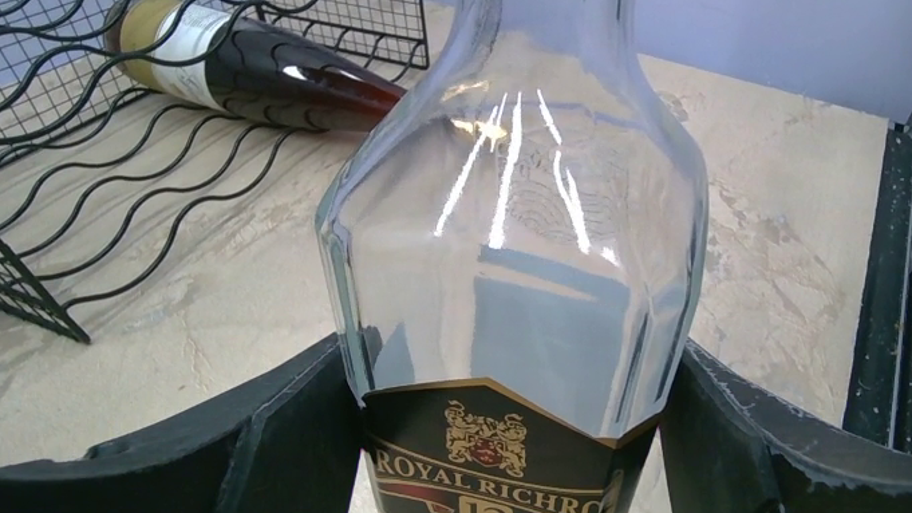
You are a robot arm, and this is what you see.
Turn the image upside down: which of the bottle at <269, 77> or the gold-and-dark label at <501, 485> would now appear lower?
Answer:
the bottle
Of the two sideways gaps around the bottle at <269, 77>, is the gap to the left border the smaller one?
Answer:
yes
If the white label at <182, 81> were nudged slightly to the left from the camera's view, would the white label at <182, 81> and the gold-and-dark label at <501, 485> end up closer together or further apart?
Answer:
further apart
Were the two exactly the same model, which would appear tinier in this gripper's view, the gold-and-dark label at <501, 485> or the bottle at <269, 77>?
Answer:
the bottle
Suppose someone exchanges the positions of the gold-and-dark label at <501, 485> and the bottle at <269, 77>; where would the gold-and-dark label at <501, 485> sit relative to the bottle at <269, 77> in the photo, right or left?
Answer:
left
